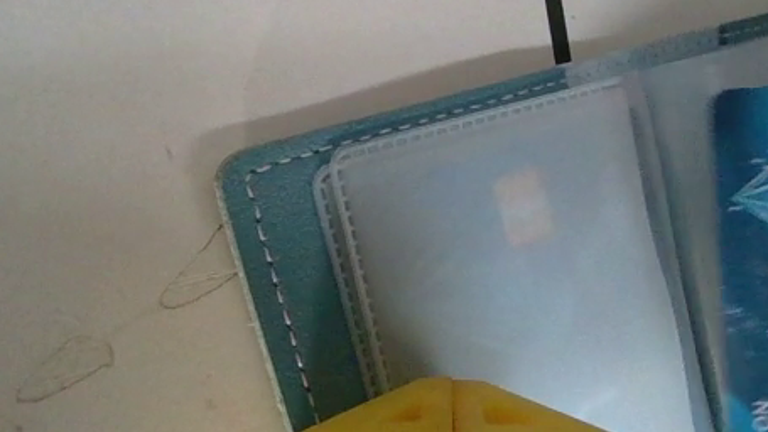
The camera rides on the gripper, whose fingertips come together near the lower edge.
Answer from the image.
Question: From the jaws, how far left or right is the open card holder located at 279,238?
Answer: The lateral move that lines the hand up with the open card holder located at 279,238 is 2.2 centimeters left.

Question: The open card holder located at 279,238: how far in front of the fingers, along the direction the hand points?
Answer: The along-axis distance from the fingertips to the open card holder located at 279,238 works out to 0.6 centimeters.

